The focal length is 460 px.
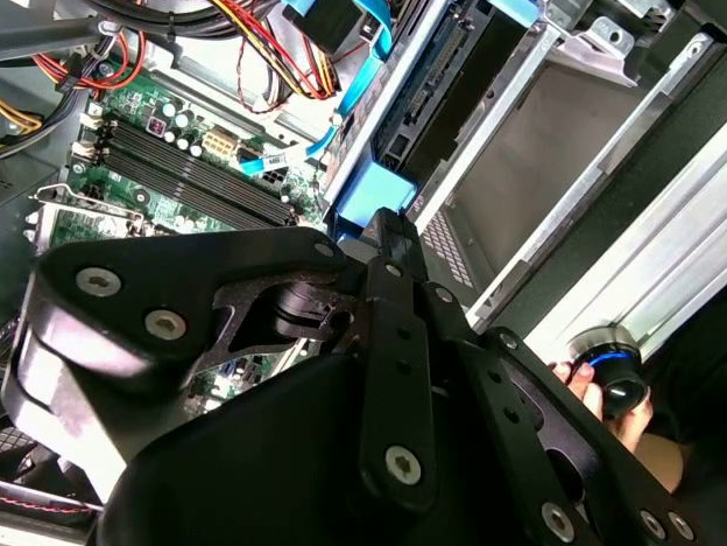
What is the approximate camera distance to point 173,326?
0.072 metres

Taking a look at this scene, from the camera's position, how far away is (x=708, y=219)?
36.9cm

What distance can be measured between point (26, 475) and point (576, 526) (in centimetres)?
34.3

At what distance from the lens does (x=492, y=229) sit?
0.880ft

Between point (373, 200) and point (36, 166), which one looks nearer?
point (373, 200)

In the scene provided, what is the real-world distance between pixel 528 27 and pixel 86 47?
248mm

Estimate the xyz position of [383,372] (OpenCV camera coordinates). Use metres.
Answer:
(0.004, 0.017, 0.081)

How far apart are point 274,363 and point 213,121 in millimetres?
208

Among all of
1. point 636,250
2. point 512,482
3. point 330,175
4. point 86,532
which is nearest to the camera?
point 512,482

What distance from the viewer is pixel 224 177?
1.035 ft

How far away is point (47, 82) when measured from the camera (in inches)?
11.61

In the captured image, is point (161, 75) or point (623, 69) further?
point (161, 75)

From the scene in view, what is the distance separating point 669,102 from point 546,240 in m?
0.062

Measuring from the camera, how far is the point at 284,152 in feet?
0.868

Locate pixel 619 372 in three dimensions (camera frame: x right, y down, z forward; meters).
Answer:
(0.222, 0.086, 0.397)

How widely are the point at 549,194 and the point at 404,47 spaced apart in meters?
0.104

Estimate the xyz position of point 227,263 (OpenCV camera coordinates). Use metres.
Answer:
(-0.027, -0.002, 0.092)

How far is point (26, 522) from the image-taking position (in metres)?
0.273

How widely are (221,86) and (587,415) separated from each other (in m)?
0.287

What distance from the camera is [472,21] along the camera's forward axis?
0.515ft

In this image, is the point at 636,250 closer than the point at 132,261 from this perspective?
No

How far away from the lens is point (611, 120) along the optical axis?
7.74 inches

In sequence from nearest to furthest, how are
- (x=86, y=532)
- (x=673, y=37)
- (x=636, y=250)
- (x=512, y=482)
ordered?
(x=512, y=482) < (x=673, y=37) < (x=86, y=532) < (x=636, y=250)
